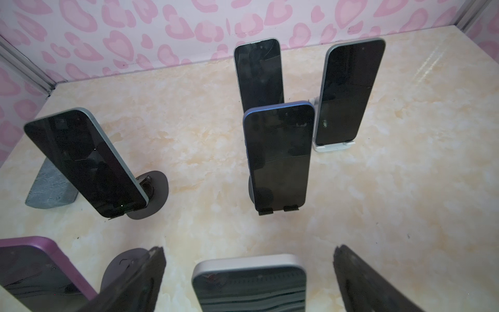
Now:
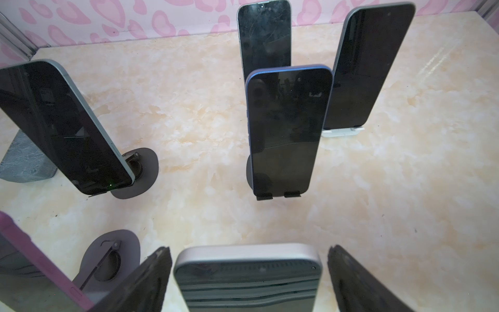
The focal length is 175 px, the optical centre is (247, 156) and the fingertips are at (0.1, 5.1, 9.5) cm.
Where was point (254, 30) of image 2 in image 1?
[248, 64]
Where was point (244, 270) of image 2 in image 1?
[251, 283]
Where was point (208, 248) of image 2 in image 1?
[216, 261]
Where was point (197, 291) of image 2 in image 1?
[209, 304]
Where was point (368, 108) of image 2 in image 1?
[357, 124]
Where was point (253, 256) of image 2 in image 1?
[253, 266]
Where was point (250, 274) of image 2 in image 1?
[257, 286]
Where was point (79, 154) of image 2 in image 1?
[98, 180]
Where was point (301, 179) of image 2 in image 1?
[296, 194]
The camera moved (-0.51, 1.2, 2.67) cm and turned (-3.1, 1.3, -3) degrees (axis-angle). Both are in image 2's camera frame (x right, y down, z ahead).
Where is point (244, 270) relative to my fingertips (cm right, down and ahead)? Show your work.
In image 1: (251, 283)
Lens distortion: small
Without the rotation = (251, 283) rotated by (3.1, -1.3, 3) degrees = (241, 269)
Disparity in x = 241 − 244 = -3 px, too small to triangulate
Depth by eye ≈ 8.0 cm
Right of the camera ≈ -0.1 cm
Down from the camera ≈ 4.9 cm
From the fingertips = (right, down, depth) − fingertips = (-0.1, 4.9, 8.0) − (0.1, 5.1, 9.5) = (-0.2, -0.2, -1.5) cm
Is that point where the fingertips would close? yes
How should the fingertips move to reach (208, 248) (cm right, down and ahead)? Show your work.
In image 1: (216, 261)
Lens distortion: small
Without the rotation = (216, 261) rotated by (3.1, -1.3, 3) degrees = (208, 247)
Disparity in y = 247 − 248 = -1 px, too small to triangulate
Depth by eye ≈ 8.2 cm
Right of the camera ≈ -1.8 cm
Down from the camera ≈ 4.0 cm
From the fingertips = (right, down, depth) − fingertips = (-1.8, 4.0, 8.2) − (0.1, 5.1, 9.5) = (-1.9, -1.1, -1.3) cm
Is that point where the fingertips would close? maybe
